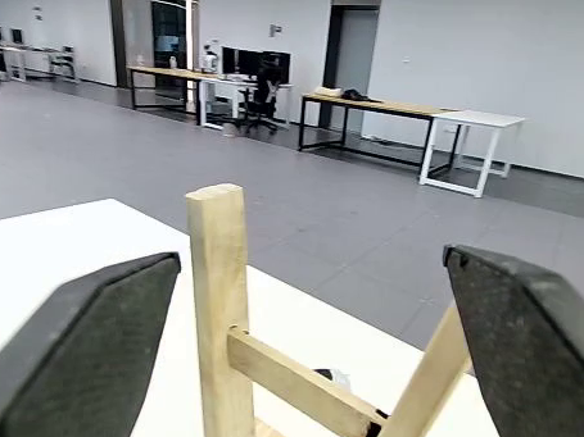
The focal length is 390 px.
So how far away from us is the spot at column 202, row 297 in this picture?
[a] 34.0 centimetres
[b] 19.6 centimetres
b
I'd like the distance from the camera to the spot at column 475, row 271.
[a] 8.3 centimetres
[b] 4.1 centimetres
a
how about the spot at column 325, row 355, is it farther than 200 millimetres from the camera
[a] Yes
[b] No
a
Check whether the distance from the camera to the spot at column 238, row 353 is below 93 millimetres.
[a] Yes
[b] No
b
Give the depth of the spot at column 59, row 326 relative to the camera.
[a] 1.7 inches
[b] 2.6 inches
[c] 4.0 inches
b
